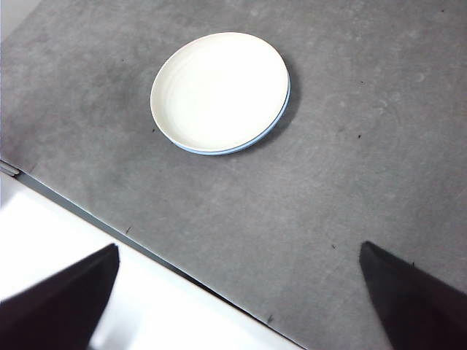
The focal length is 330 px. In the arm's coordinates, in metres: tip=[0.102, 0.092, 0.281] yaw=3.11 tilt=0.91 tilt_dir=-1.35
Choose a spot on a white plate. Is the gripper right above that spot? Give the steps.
White plate: at (219, 90)
Going straight down, the gripper lands at: (312, 319)
Error right in the picture: about -0.107 m
Error up in the picture: about 0.317 m
Picture right, in the arm's axes = (cos(yaw), sin(yaw)) = (cos(3.11), sin(3.11)) = (-1.000, 0.032)
Picture up, in the arm's axes = (-sin(yaw), cos(yaw)) = (-0.032, -1.000)
Move = error right * picture right + error up * picture up = -0.107 * (-1.000, 0.032) + 0.317 * (-0.032, -1.000) = (0.097, -0.320) m
Goal = tip + move = (0.102, 0.092) + (0.097, -0.320) = (0.199, -0.228) m
Length of the move = sqrt(0.097^2 + (-0.320)^2) = 0.334 m
Lined up (within 0.02 m)? 0.334 >= 0.02, so no
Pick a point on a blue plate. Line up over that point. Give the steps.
Blue plate: at (273, 125)
Going straight down, the gripper lands at: (312, 319)
Error right in the picture: about -0.027 m
Error up in the picture: about 0.237 m
Picture right, in the arm's axes = (cos(yaw), sin(yaw)) = (cos(3.11), sin(3.11)) = (-1.000, 0.032)
Picture up, in the arm's axes = (-sin(yaw), cos(yaw)) = (-0.032, -1.000)
Move = error right * picture right + error up * picture up = -0.027 * (-1.000, 0.032) + 0.237 * (-0.032, -1.000) = (0.019, -0.238) m
Goal = tip + move = (0.102, 0.092) + (0.019, -0.238) = (0.121, -0.146) m
Length of the move = sqrt(0.019^2 + (-0.238)^2) = 0.239 m
Lined up before moving (within 0.02 m)? 0.239 >= 0.02, so no
